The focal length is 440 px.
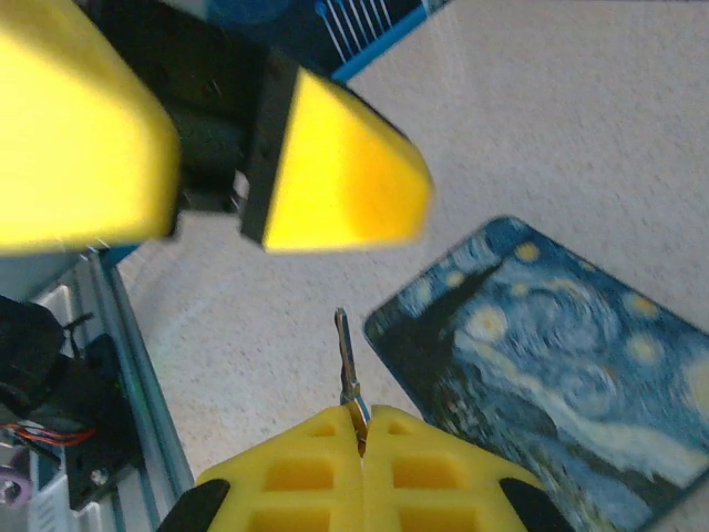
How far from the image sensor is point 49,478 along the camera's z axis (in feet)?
1.379

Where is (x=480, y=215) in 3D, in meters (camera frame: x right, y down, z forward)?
(0.116, -0.051, 0.406)

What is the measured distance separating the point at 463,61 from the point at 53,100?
63.1 cm

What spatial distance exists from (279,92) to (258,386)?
0.305m

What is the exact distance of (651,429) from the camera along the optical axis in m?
0.187

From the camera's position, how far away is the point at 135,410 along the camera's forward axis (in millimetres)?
429

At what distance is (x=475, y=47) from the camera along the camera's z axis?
60.5cm

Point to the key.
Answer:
[349,367]

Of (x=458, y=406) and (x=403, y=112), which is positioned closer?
(x=458, y=406)

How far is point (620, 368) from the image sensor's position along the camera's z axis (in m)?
0.206

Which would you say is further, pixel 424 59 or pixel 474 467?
pixel 424 59

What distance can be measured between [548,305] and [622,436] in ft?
0.247

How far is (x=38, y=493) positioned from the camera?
41.4 cm

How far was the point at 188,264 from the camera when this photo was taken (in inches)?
21.87

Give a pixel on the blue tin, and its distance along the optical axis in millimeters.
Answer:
(554, 355), 223 millimeters

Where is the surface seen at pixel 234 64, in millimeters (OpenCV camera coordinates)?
(-38, -65, 136)

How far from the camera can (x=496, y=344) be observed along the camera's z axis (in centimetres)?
24.0

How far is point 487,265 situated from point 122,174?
24.9 centimetres

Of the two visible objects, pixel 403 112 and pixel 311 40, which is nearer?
pixel 403 112
